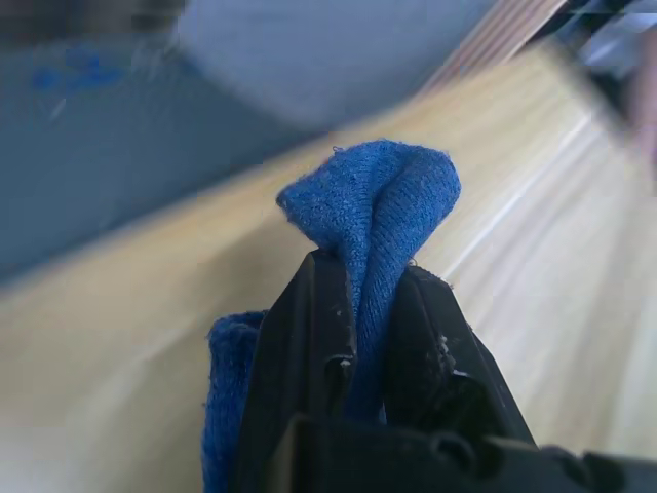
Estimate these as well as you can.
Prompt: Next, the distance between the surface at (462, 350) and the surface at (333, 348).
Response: 2.1 cm

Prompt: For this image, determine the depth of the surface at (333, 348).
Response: 6.3 cm

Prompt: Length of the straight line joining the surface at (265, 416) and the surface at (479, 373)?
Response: 3.4 cm

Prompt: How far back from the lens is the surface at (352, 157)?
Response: 9.8 cm

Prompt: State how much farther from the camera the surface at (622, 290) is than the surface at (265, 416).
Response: 19.6 cm

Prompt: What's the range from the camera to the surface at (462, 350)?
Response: 6.6 cm

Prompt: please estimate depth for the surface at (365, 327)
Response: 8.0 cm

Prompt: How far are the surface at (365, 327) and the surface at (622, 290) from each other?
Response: 25.4 cm

